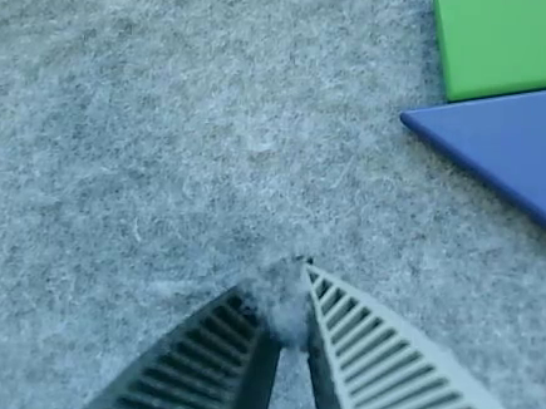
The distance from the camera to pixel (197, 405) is 91 mm.
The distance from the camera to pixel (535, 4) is 133 mm.
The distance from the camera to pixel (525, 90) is 132 mm.
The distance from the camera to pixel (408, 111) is 141 mm.
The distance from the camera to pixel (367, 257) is 146 mm.
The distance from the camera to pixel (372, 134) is 152 mm.
